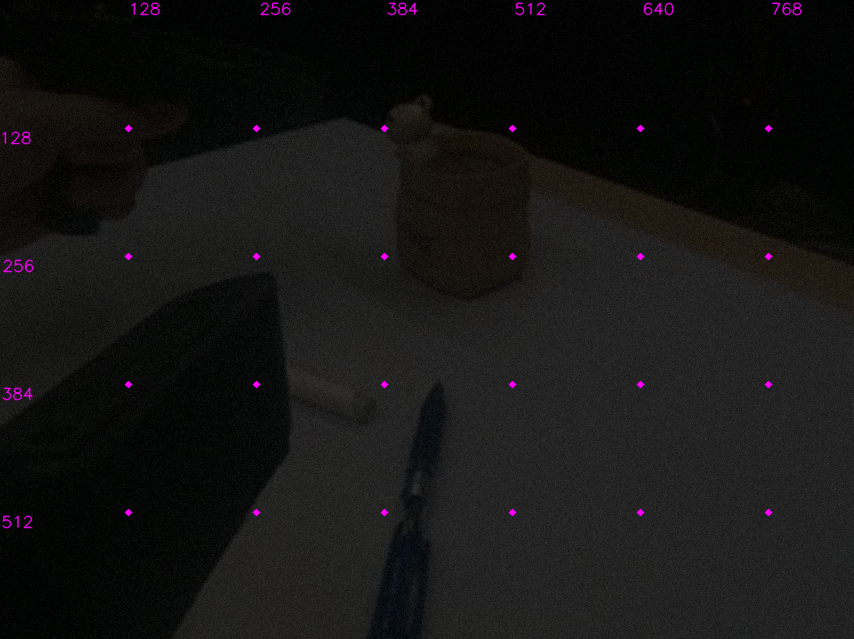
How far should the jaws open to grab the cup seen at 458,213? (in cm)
roughly 7.5 cm

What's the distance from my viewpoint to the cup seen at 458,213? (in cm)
roughly 40.3 cm

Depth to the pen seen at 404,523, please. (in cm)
roughly 27.0 cm

